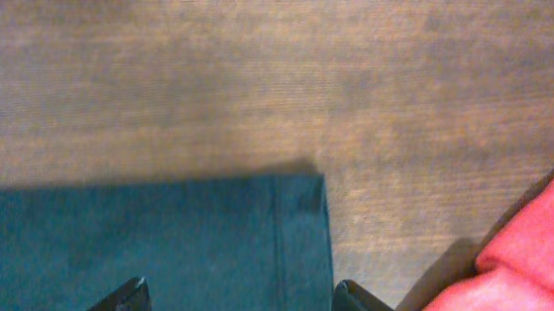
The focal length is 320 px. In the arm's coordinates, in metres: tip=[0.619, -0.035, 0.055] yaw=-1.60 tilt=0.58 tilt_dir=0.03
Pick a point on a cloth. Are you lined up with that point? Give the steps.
Cloth: at (36, 249)
Going straight down, the gripper lands at: (245, 268)
Error right in the image ~ -0.106 m
Error up in the image ~ 0.007 m
Image right, in the arm's axes = (cos(yaw), sin(yaw)) = (cos(-1.60), sin(-1.60)) = (-0.029, -1.000)
Image up, in the arm's axes = (-sin(yaw), cos(yaw)) = (1.000, -0.029)
Move = error right * image right + error up * image up = -0.106 * (-0.029, -1.000) + 0.007 * (1.000, -0.029) = (0.010, 0.106) m
Target = tip + move = (0.619, -0.035) + (0.010, 0.106) = (0.629, 0.071) m
Distance to move = sqrt(0.010**2 + 0.106**2) = 0.106 m
Lined up (within 0.02 m)? 0.106 >= 0.02, so no
